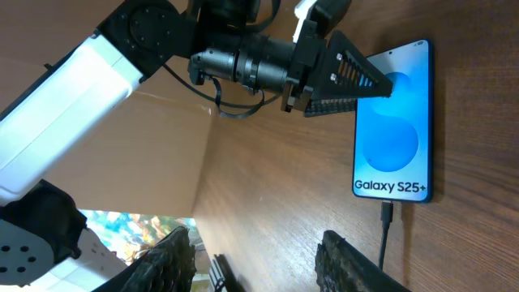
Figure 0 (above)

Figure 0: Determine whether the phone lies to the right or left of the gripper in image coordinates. Right.
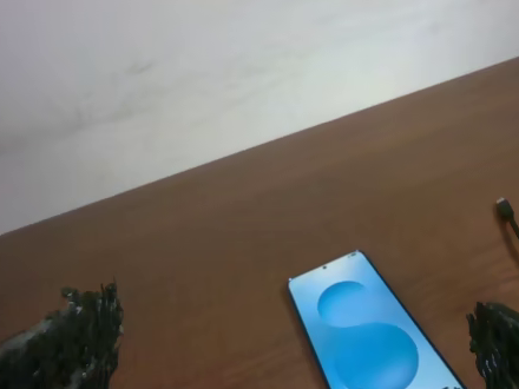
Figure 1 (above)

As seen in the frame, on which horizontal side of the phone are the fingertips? Left.
